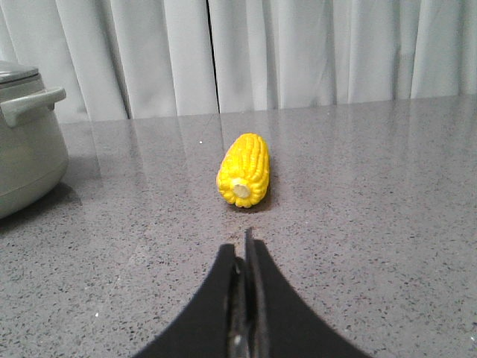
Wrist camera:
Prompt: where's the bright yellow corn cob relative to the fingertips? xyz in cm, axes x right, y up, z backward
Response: (0.5, 2.9, -22.9)

